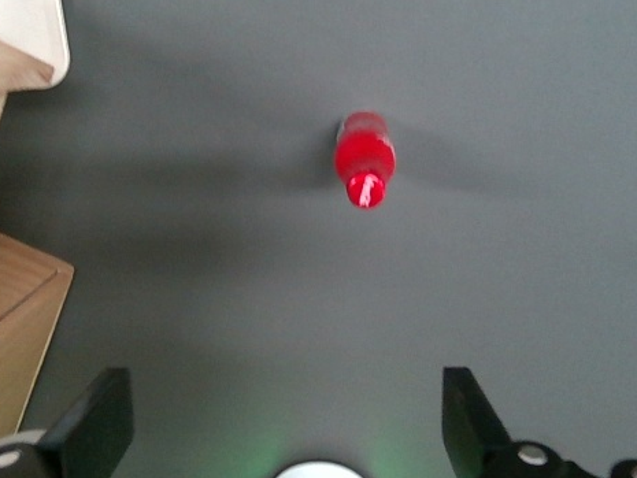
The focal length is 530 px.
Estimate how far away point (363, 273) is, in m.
0.607
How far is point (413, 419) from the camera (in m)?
0.673
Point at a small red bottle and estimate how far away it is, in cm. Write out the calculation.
Position in the image: (365, 158)
Endpoints: (334, 160), (395, 160)
Apparent span = 395 − 334 = 61 px
True span ≈ 4.9 cm
Depth = focal length × true span / apparent span = 530 × 4.9 / 61 = 42.6 cm
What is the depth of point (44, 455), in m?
0.106
